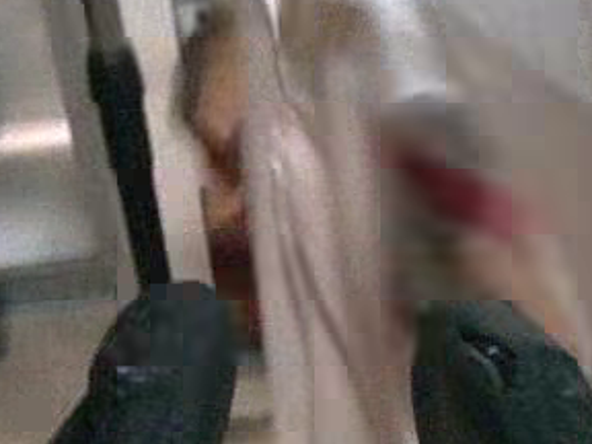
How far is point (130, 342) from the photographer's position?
0.264 feet

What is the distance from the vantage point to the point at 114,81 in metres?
0.462

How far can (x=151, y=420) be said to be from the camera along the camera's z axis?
6.9 centimetres

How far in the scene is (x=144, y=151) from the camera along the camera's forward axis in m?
0.492

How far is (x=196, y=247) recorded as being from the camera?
0.991m

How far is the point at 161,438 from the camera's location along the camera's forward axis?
67 mm

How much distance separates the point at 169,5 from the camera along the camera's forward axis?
32.89 inches
